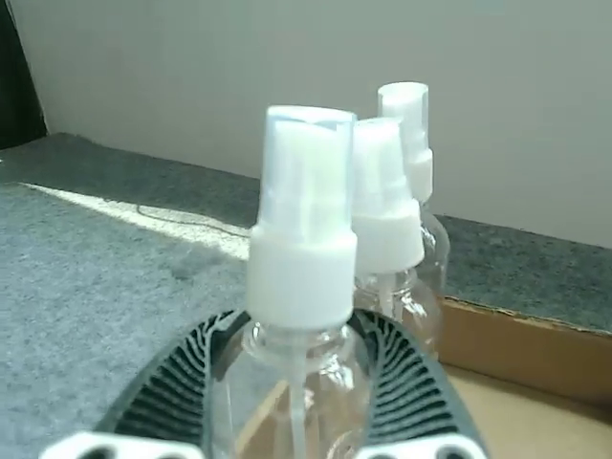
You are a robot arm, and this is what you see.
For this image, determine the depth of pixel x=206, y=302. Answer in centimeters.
As far as I can tell, pixel x=206, y=302 is 28.1 cm from the camera.

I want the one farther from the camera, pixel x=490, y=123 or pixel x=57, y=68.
When pixel x=490, y=123 and pixel x=57, y=68 are compared by camera distance, the farther is pixel x=57, y=68.

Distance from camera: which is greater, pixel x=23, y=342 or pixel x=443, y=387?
Given pixel x=23, y=342 and pixel x=443, y=387, the farther one from the lens is pixel x=23, y=342.

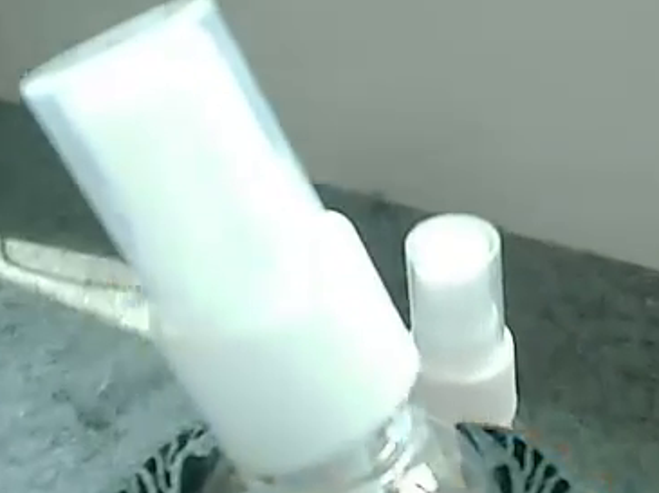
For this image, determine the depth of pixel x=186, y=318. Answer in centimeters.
As far as I can tell, pixel x=186, y=318 is 8.8 cm from the camera.

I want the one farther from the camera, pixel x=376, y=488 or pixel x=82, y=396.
When pixel x=376, y=488 and pixel x=82, y=396 are compared by camera distance, the farther is pixel x=82, y=396.

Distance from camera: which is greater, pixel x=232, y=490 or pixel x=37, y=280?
Given pixel x=232, y=490 and pixel x=37, y=280, the farther one from the lens is pixel x=37, y=280.

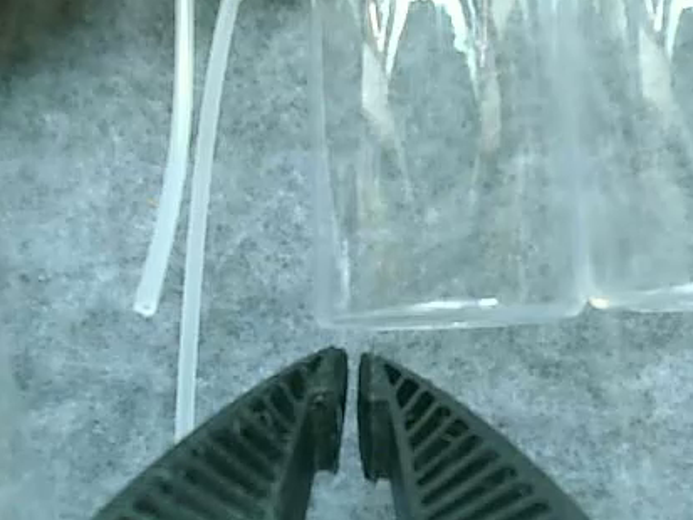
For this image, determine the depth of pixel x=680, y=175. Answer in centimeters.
As far as I can tell, pixel x=680, y=175 is 13.6 cm from the camera.

